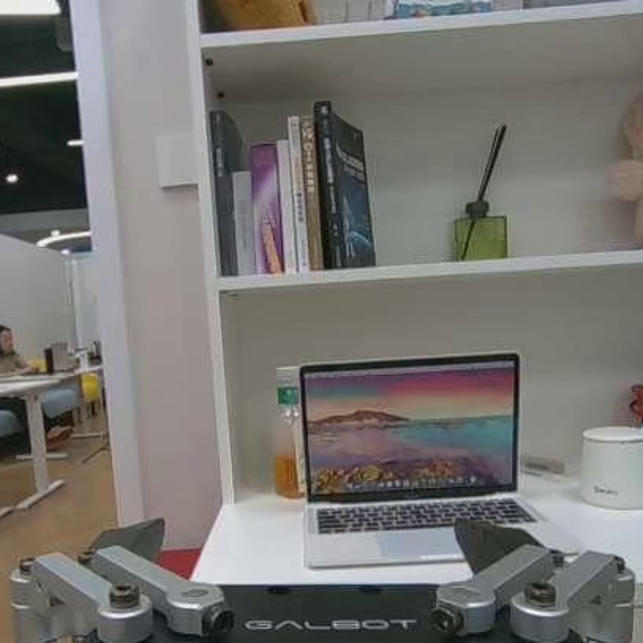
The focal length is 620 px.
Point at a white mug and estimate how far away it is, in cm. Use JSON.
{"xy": [626, 470], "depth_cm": 80.0}
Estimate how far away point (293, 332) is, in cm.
115.6
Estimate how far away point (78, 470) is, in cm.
467.1
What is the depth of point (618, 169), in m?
1.02
